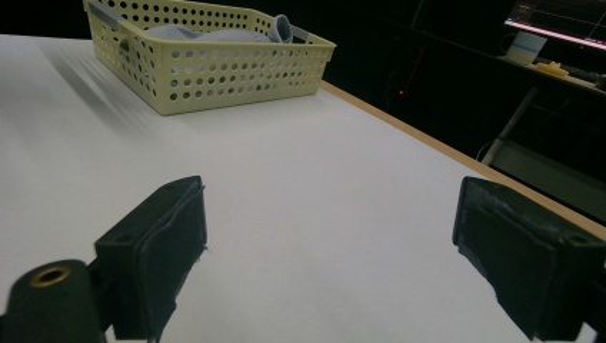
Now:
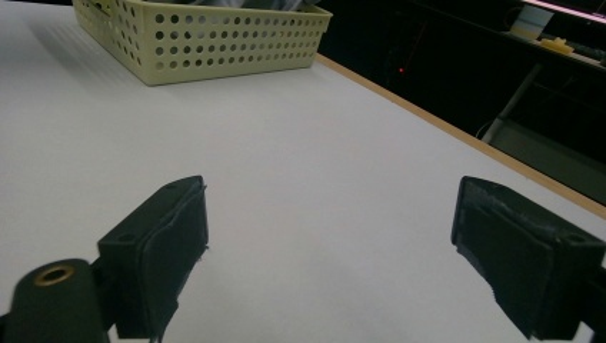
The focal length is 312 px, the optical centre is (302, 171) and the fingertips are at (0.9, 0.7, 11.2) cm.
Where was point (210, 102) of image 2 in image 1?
[221, 130]
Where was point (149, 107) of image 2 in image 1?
[163, 137]
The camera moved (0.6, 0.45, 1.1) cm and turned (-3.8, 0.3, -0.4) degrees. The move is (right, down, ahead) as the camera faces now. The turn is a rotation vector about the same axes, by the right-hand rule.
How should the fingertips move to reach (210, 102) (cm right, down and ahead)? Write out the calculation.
Same point in image 1: (221, 130)
Lens distortion: small
With the camera's turn undone = (221, 130) rotated by (3.8, -0.3, 0.4) degrees = (219, 108)
Shift in x = 219 - 210 = 9 px, too small to triangulate
Depth by eye: about 33.2 cm
Right of the camera = (x - centre x) * depth / focal length = (210 - 302) * 33.2 / 312 = -9.8 cm
Down from the camera = (y - centre y) * depth / focal length = (102 - 171) * 33.2 / 312 = -7.3 cm
Offset = (right, down, depth) - fingertips = (-9.8, -7.3, 33.2) - (0.9, 0.7, 11.2) = (-10.7, -8.0, 22.0) cm
Between the fingers? no
